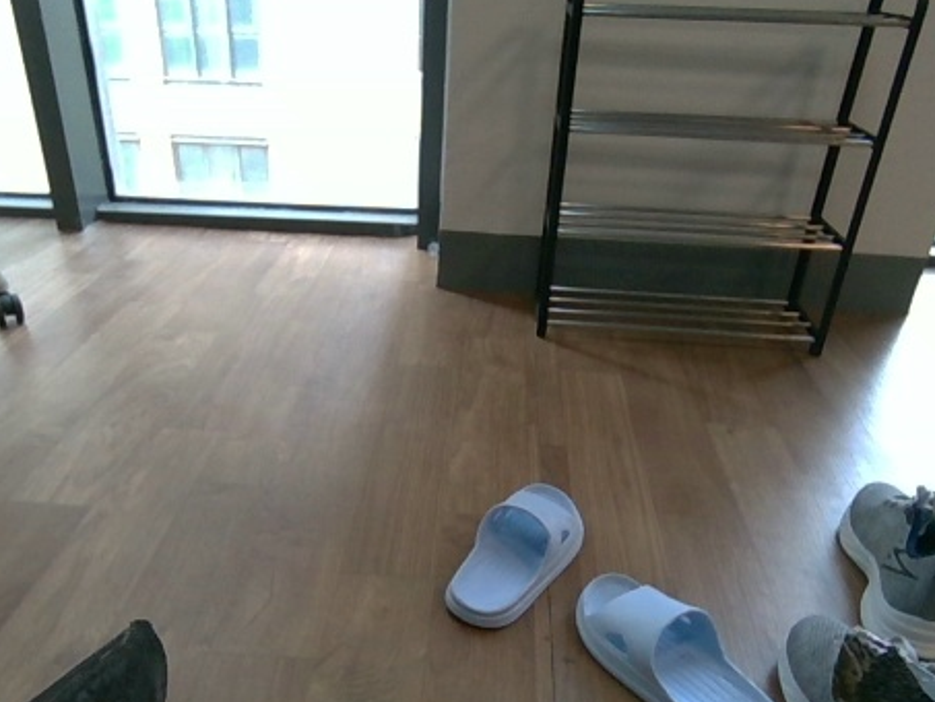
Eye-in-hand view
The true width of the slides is 10 cm.
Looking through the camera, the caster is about 150 cm away.
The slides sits 85 cm from the camera.
